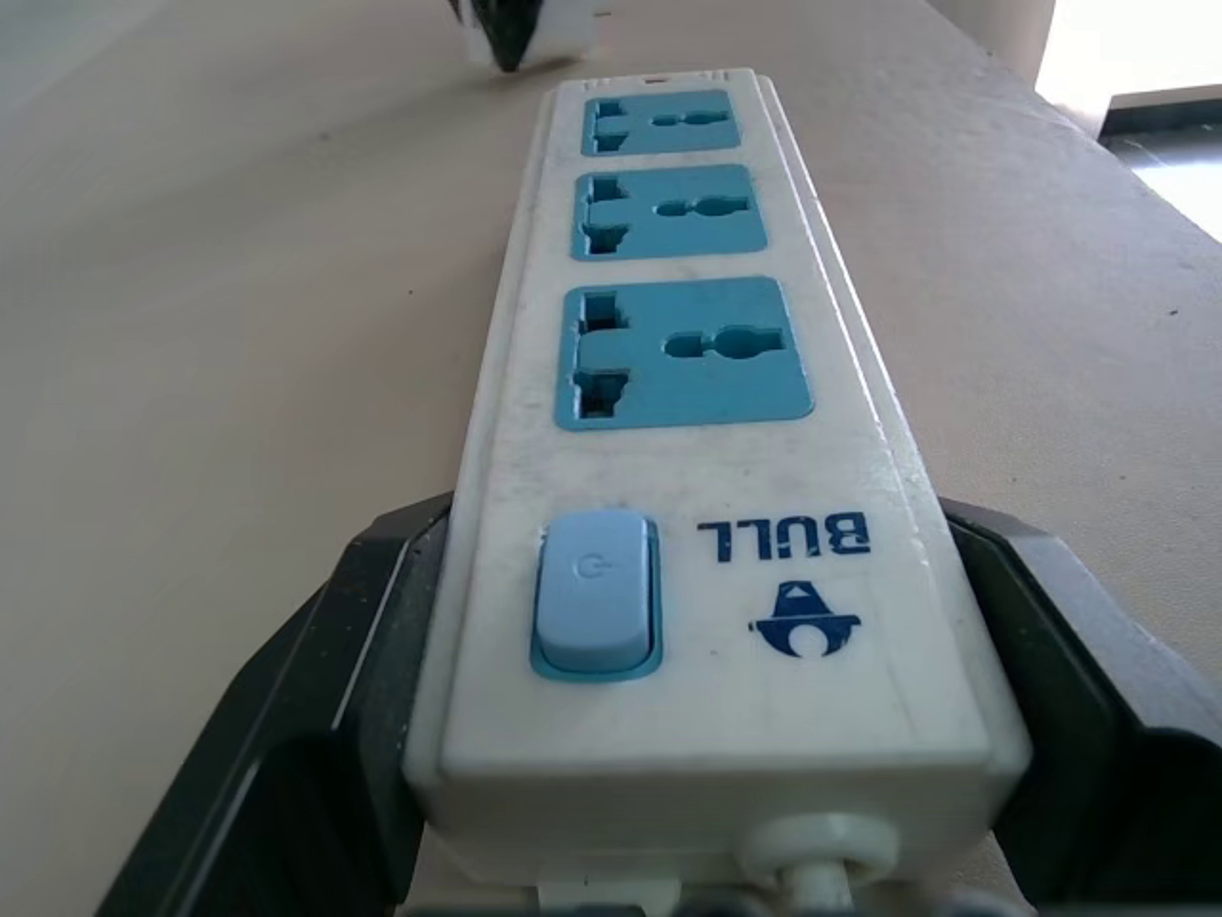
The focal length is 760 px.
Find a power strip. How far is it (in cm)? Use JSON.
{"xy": [711, 667], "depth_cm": 7.0}
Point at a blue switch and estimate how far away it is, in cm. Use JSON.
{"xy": [596, 602], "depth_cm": 7.2}
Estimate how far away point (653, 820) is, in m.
0.07
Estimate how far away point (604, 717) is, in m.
0.07
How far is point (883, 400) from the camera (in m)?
0.10
